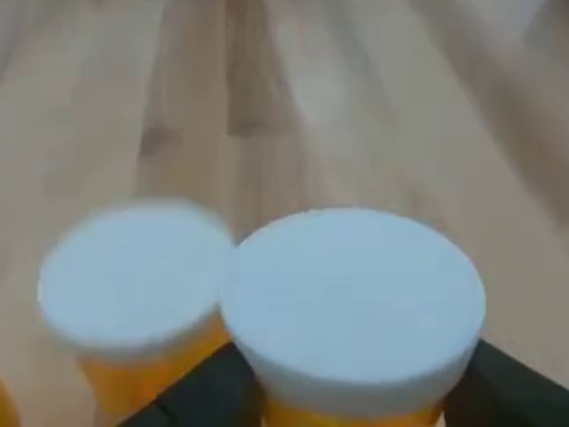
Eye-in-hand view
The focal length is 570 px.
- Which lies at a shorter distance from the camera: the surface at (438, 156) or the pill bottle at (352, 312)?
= pill bottle at (352, 312)
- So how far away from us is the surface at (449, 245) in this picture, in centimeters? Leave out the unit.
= 10.2
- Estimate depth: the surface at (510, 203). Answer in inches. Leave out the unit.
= 9.6
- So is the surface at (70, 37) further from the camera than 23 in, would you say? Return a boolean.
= false
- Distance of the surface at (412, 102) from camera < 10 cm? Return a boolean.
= false
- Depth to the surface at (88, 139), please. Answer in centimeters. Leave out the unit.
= 29.2
